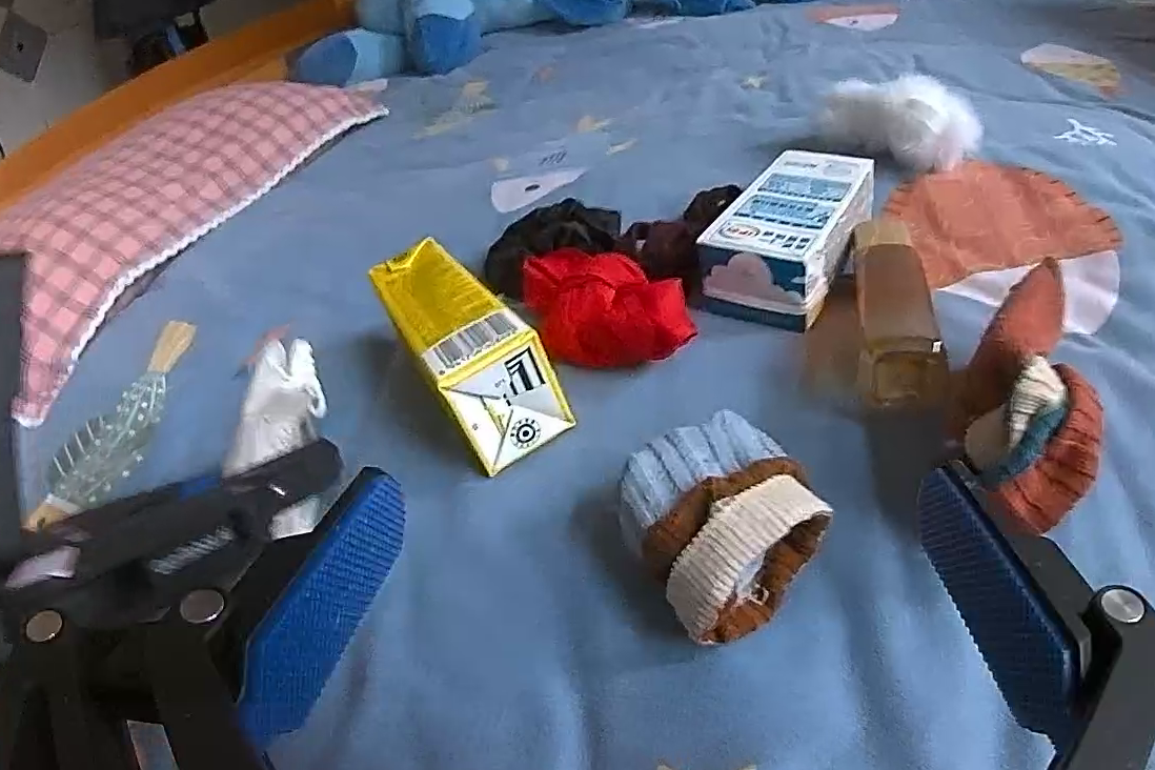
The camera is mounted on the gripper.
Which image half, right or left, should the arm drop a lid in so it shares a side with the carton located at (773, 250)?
Right.
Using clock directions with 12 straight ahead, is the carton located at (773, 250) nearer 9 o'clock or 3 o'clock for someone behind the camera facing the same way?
3 o'clock.
